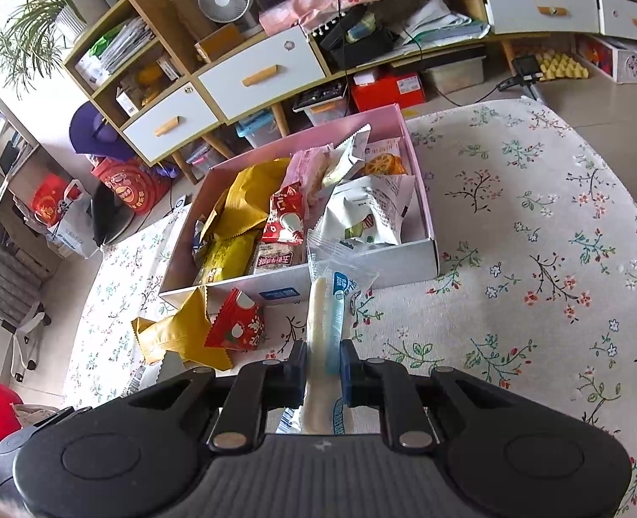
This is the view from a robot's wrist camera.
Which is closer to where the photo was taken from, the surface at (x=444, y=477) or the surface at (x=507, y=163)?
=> the surface at (x=444, y=477)
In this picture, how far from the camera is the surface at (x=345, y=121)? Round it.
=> 33 centimeters
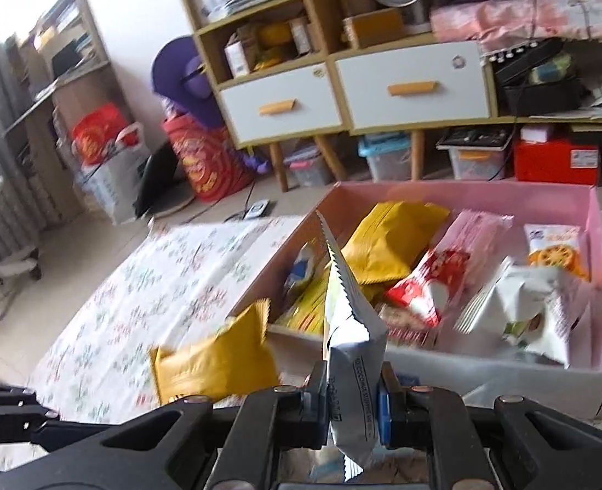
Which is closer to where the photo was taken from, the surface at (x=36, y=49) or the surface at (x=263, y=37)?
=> the surface at (x=263, y=37)
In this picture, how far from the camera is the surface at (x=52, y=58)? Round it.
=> 192 centimeters
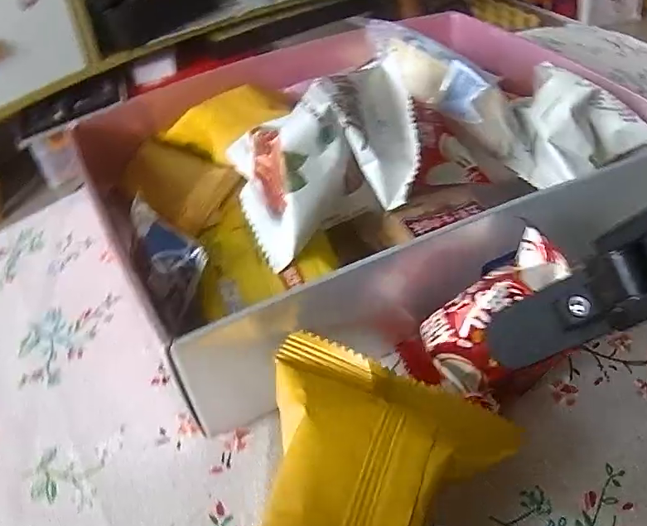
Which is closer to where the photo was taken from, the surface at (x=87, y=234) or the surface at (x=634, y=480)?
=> the surface at (x=634, y=480)
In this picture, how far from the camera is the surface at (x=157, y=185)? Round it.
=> 27 centimeters
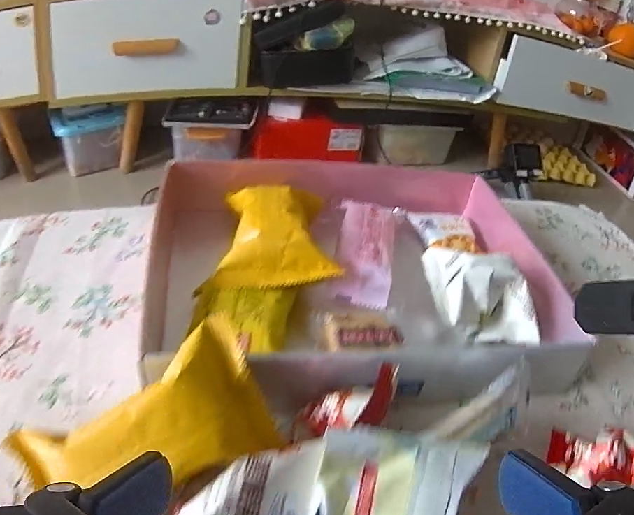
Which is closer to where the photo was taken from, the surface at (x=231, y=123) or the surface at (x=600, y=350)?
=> the surface at (x=600, y=350)
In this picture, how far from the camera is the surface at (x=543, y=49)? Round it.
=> 101 centimeters
